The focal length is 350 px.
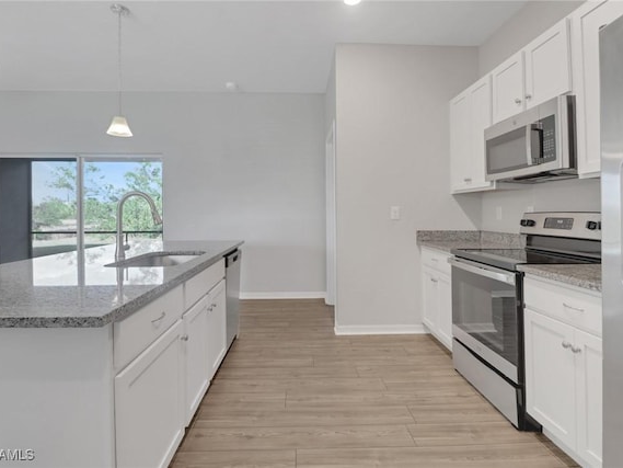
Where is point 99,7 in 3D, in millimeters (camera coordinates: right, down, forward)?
(-1764, -1882, 2863)

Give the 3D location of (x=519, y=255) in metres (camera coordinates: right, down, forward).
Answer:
(1.25, 0.13, 2.09)

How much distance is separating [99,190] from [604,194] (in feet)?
18.2

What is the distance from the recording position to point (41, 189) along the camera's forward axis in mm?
4953

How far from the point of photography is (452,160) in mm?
3265

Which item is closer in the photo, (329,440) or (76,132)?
(329,440)

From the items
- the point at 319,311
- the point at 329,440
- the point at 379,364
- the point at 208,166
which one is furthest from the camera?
the point at 208,166

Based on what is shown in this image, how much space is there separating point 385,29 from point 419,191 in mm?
1476

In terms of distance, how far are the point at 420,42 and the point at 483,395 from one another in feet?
9.90

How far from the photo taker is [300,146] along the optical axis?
4.96 m

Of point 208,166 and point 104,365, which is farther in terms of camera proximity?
point 208,166

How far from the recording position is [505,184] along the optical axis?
2629mm

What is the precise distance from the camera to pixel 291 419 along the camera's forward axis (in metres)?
1.90

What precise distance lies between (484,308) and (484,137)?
1368 mm

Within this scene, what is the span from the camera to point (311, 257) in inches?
197

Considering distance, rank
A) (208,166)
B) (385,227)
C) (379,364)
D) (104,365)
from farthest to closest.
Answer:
(208,166)
(385,227)
(379,364)
(104,365)

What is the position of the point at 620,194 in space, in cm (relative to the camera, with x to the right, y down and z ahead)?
(95, -12, 108)

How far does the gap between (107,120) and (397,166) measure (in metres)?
4.14

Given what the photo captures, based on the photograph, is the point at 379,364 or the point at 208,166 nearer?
the point at 379,364

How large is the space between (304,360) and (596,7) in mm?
2728

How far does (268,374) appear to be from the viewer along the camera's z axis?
2.46 m

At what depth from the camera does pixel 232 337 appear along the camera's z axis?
2.94 m

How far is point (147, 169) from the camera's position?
4985mm
